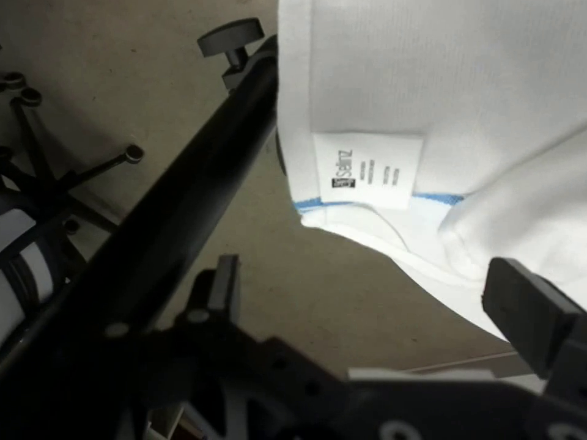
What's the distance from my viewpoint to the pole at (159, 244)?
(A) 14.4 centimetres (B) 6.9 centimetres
A
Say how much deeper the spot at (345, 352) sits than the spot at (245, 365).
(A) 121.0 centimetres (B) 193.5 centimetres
B
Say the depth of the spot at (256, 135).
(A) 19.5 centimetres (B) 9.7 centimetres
A
